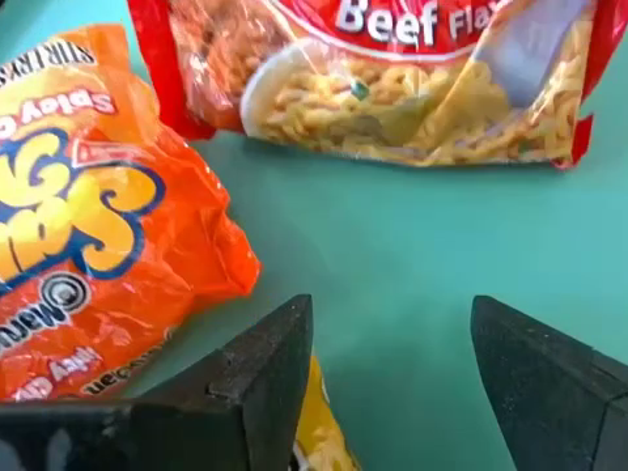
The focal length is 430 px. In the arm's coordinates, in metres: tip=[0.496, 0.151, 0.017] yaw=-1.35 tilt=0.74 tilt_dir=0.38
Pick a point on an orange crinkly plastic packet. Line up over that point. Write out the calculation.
Orange crinkly plastic packet: at (56, 274)
Where the gripper would land: (396, 324)
Gap right in the image ~ -0.079 m
Gap up in the image ~ 0.007 m
Image right, in the arm's axes = (cos(yaw), sin(yaw)) = (cos(-1.35), sin(-1.35)) = (0.219, -0.976)
Image up, in the arm's axes = (-sin(yaw), cos(yaw)) = (0.976, 0.219)
Move = gap right * image right + gap up * image up = -0.079 * (0.219, -0.976) + 0.007 * (0.976, 0.219) = (-0.010, 0.079) m
New position = tip + move = (0.496, 0.151) + (-0.010, 0.079) = (0.486, 0.230) m
Length of the move = sqrt((-0.010)**2 + 0.079**2) = 0.080 m
Already lined up (within 0.02 m)? 0.080 >= 0.02, so no
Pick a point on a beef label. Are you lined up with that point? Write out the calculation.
Beef label: at (386, 22)
Where the gripper would land: (396, 324)
Gap right in the image ~ 0.003 m
Gap up in the image ~ 0.063 m
Image right, in the arm's axes = (cos(yaw), sin(yaw)) = (cos(-1.35), sin(-1.35)) = (0.219, -0.976)
Image up, in the arm's axes = (-sin(yaw), cos(yaw)) = (0.976, 0.219)
Move = gap right * image right + gap up * image up = 0.003 * (0.219, -0.976) + 0.063 * (0.976, 0.219) = (0.062, 0.011) m
New position = tip + move = (0.496, 0.151) + (0.062, 0.011) = (0.558, 0.162) m
Length of the move = sqrt(0.062**2 + 0.011**2) = 0.063 m
Lined up (within 0.02 m)? 0.063 >= 0.02, so no
